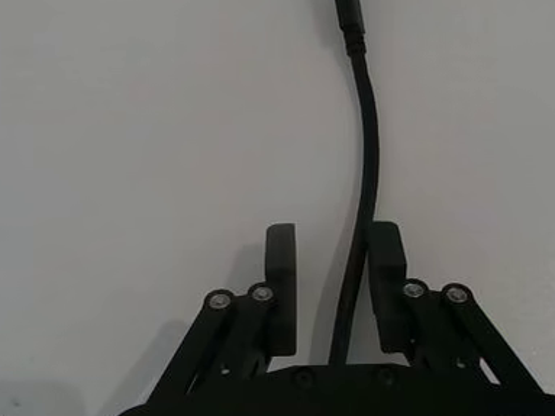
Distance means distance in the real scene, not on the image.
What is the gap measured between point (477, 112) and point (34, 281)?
0.526 ft

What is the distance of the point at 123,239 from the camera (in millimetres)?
186

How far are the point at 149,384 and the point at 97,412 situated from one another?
1.6cm

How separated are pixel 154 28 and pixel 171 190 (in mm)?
69

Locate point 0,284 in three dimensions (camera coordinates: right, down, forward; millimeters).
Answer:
(-85, 24, 180)

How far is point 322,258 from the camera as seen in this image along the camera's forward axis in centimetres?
18.3

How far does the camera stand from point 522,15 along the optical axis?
0.723 feet

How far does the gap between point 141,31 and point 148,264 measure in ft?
0.304

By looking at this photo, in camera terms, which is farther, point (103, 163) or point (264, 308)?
point (103, 163)

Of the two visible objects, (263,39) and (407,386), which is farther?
(263,39)

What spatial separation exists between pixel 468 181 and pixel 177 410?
12.8 centimetres

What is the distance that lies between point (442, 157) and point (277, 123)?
59 millimetres

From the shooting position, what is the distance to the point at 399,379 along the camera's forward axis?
11.0 centimetres

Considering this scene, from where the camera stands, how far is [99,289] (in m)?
0.179

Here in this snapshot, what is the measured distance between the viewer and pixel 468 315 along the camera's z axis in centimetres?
14.2

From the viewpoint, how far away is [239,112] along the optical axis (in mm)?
204

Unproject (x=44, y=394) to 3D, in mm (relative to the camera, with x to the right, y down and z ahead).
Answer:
(-67, 54, 168)

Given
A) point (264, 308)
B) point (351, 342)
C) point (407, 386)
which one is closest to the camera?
point (407, 386)

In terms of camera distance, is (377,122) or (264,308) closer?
(264,308)

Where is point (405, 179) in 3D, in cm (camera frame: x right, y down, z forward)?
(4.4, -1.0, 19.3)

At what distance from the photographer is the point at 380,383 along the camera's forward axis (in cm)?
11.0

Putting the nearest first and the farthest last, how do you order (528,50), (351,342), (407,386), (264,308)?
(407,386) < (264,308) < (351,342) < (528,50)

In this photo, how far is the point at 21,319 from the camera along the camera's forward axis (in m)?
0.176
